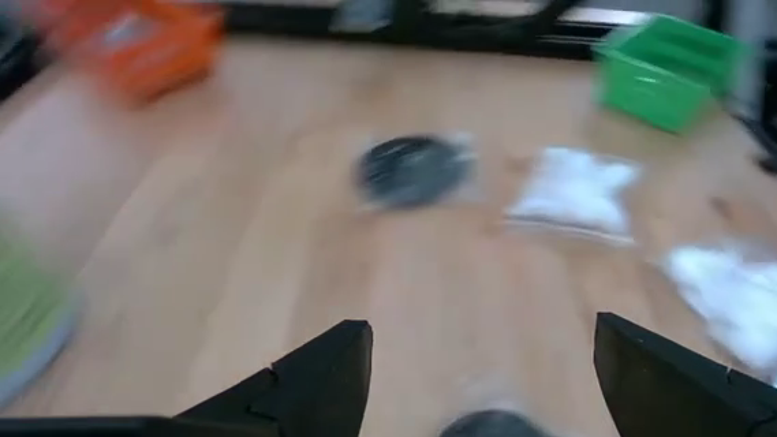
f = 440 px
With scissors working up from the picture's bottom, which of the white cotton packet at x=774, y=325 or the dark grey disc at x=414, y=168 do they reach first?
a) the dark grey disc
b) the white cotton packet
b

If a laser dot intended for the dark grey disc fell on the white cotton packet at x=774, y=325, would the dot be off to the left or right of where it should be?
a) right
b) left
a

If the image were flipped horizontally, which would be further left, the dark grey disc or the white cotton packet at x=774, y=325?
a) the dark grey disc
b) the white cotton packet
b

